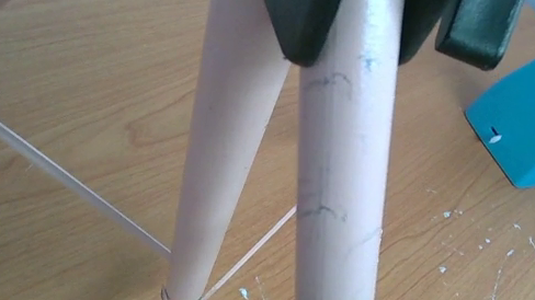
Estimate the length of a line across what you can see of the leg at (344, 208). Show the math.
Actual span ≈ 1.4 cm
Opposite edges: (297, 204), (382, 212)
Apparent span = √((382 − 297)² + (212 − 204)²) = 85 px
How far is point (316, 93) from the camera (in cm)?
6.5
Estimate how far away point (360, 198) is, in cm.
6.8
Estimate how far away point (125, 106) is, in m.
0.32
